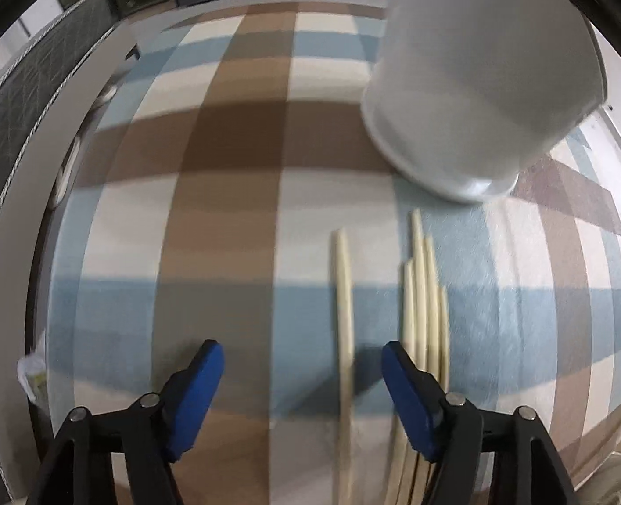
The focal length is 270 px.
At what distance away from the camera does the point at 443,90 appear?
8.4 centimetres

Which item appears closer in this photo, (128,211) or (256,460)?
(256,460)

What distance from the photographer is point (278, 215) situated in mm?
138

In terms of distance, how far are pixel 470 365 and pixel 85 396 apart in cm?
22.1

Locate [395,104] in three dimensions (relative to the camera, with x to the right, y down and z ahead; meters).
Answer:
(0.041, -0.072, 0.113)

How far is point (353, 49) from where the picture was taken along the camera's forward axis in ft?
0.643

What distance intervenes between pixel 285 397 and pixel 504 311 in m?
0.130

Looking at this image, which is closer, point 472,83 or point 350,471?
point 472,83

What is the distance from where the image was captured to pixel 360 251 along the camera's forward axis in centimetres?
13.3

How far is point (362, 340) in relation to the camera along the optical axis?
0.392 feet

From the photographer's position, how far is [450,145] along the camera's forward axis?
10.6cm

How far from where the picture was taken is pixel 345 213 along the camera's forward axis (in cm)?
13.9

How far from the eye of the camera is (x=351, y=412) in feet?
0.356

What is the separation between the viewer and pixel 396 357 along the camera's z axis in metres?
0.096

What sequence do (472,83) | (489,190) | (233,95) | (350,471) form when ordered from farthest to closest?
(233,95), (489,190), (350,471), (472,83)

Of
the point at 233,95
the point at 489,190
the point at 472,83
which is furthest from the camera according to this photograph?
the point at 233,95

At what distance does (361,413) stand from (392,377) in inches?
1.13

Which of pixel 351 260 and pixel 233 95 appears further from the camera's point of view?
pixel 233 95

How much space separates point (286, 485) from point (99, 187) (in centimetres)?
21.7

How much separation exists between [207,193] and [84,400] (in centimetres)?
14.7

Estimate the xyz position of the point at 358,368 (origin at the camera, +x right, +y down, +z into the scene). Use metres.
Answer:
(0.023, 0.053, 0.115)

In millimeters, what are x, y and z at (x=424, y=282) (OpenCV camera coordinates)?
(58, 14, 128)

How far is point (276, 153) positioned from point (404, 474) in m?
0.189
